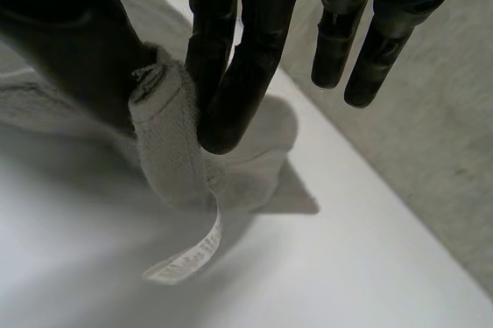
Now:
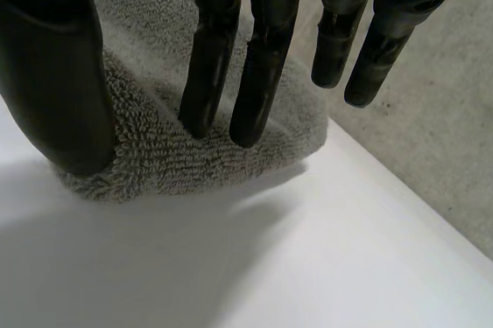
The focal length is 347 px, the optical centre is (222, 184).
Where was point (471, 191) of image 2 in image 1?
[429, 181]
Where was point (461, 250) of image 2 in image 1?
[406, 231]
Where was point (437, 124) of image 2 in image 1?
[406, 120]
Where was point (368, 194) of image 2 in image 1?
[323, 178]
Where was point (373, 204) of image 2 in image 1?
[324, 186]
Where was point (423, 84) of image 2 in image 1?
[397, 83]
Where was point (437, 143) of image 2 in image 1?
[405, 138]
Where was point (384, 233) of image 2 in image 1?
[323, 210]
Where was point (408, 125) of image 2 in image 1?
[382, 119]
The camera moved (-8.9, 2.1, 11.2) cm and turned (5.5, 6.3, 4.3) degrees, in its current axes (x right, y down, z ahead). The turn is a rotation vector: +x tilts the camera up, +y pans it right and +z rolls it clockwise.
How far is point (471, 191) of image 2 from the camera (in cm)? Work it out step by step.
Same point in image 1: (429, 181)
Lens distortion: small
With the camera's turn undone = (429, 181) rotated by (-5.5, -6.3, -4.3) degrees = (381, 200)
Shift in x = 381 - 471 = -90 px
Pixels from centre = 381 - 222 = 159 px
Depth = (focal length * move right - pixels from centre * move ahead) / shift = (347 * (-8.9) - 159 * 11.2) / (-90) = (-3088.3 - 1780.8) / (-90) = -4869.1 / (-90) = 54.1 cm
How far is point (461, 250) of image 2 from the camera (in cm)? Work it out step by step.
Same point in image 1: (406, 231)
Lens distortion: small
With the camera's turn undone = (406, 231) rotated by (-5.5, -6.3, -4.3) degrees = (366, 250)
Shift in x = 366 - 461 = -95 px
Pixels from centre = 366 - 222 = 144 px
Depth = (focal length * move right - pixels from centre * move ahead) / shift = (347 * (-8.9) - 144 * 11.2) / (-95) = (-3088.3 - 1612.8) / (-95) = -4701.1 / (-95) = 49.5 cm
